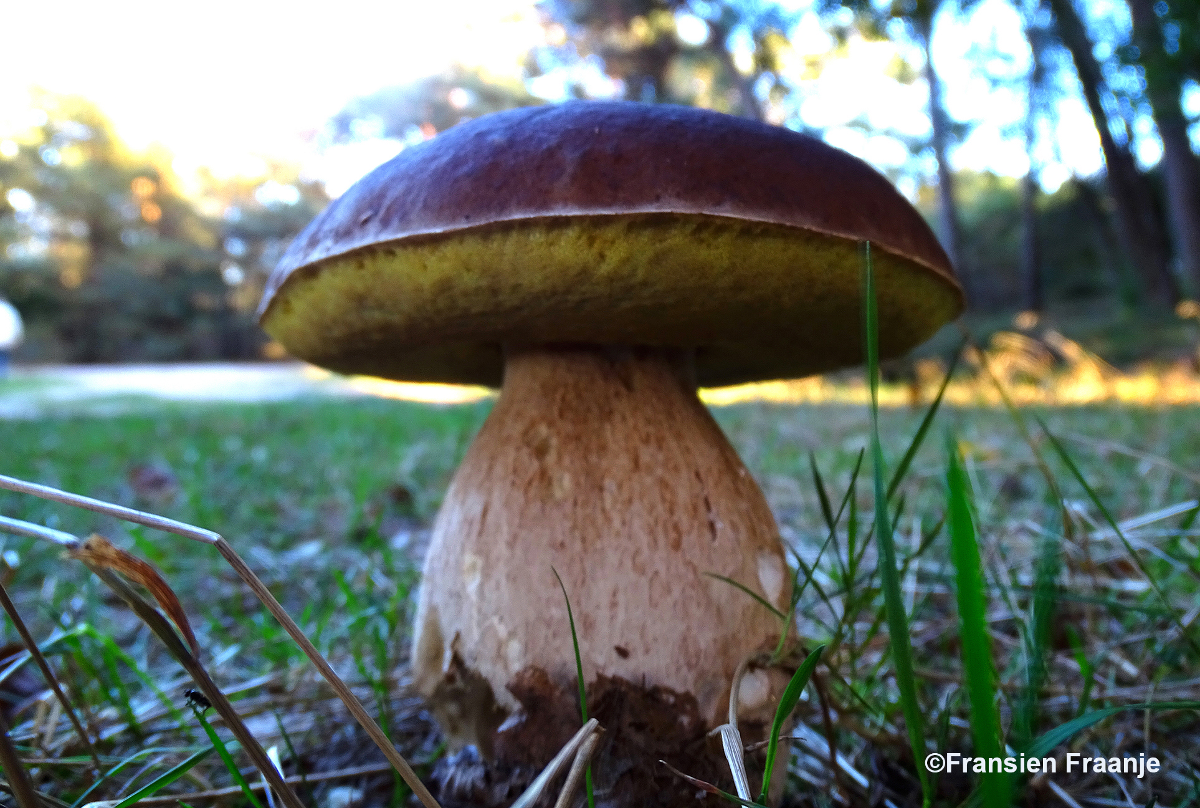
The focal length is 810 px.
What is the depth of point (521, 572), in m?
0.182
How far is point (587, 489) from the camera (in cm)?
19.0
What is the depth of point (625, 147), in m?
0.150
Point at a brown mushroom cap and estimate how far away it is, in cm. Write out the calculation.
Position in the image: (606, 251)
Edges: (275, 270), (933, 242)
Span in the image = sqrt((933 - 275)**2 + (270 - 242)**2) = 659 px
Physical span ~ 12.8 cm
Distance = focal length * physical span / span in the image = 810 * 12.8 / 659 = 15.7 cm
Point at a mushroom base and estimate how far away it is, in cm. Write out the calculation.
Position in the image: (617, 565)
Edges: (606, 350), (610, 803)
Span in the image = sqrt((610 - 606)**2 + (803 - 350)**2) = 453 px
Physical span ~ 10.3 cm
Distance = focal length * physical span / span in the image = 810 * 10.3 / 453 = 18.4 cm
